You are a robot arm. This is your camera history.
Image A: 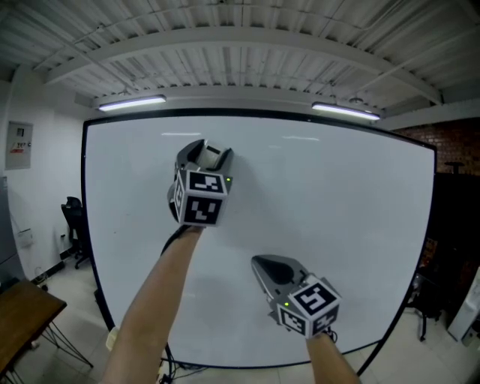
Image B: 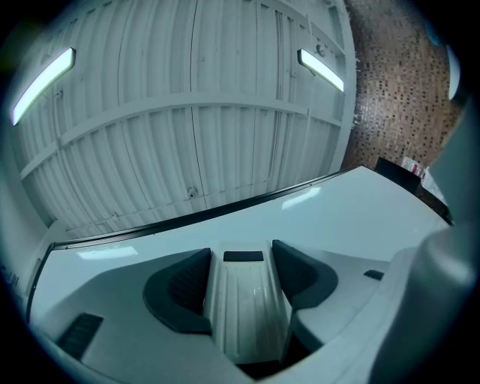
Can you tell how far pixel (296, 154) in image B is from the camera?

1766 mm

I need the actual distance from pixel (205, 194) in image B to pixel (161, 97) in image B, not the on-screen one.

1149 mm

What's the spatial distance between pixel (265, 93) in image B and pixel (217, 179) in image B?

1209 mm

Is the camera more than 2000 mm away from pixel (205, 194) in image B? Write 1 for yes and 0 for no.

0

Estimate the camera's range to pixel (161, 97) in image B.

678 mm

